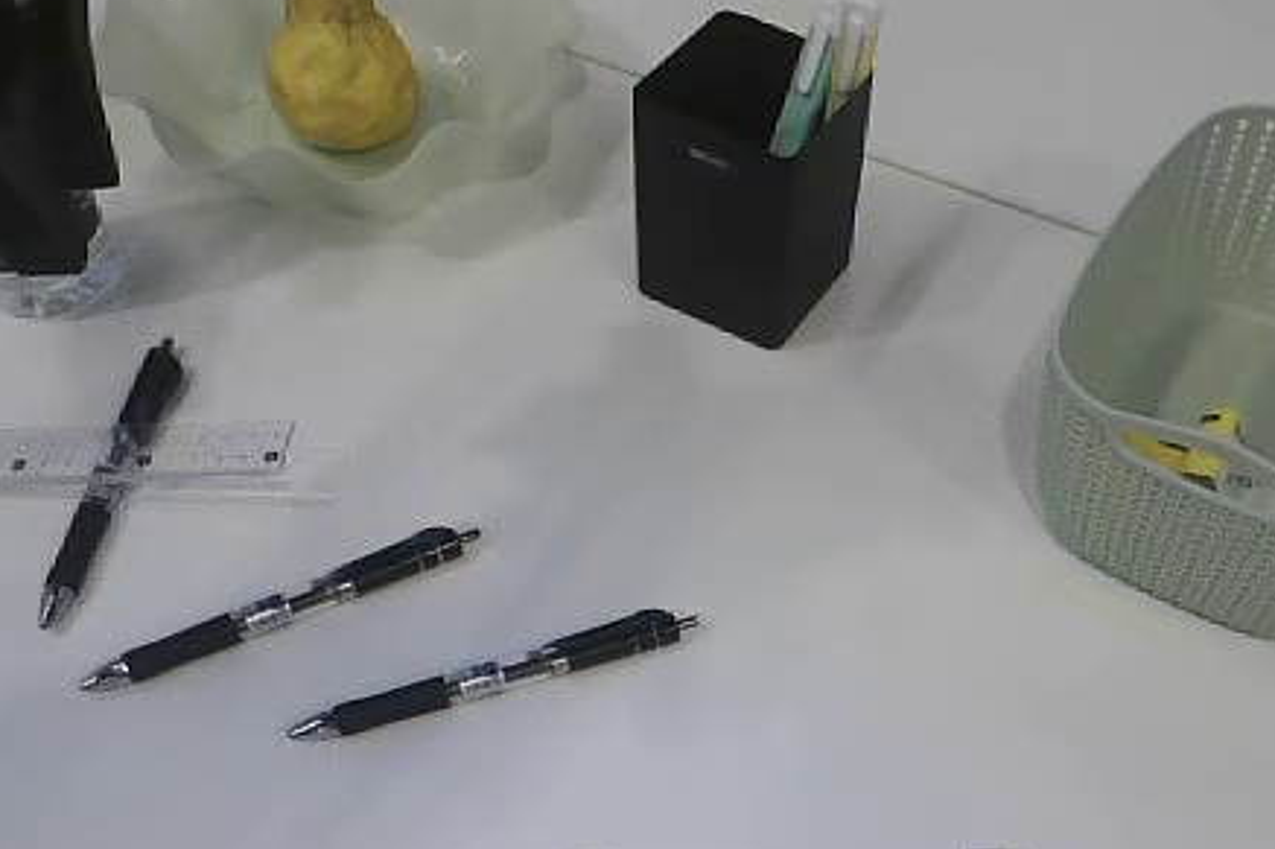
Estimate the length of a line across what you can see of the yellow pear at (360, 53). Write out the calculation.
Physical size ≈ 6.1 cm
Edges: (272, 53), (409, 53)
Size in the image = 409 − 272 = 137 px
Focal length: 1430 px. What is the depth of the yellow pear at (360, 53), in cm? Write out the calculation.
Depth = focal length × physical size / size in the image = 1430 × 6.1 / 137 = 63.7 cm
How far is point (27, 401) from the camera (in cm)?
58.8
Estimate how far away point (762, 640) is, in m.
0.535
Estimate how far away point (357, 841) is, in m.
0.477
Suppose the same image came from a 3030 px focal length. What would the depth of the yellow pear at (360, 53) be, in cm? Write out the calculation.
Depth = focal length × physical size / size in the image = 3030 × 6.1 / 137 = 134.9 cm
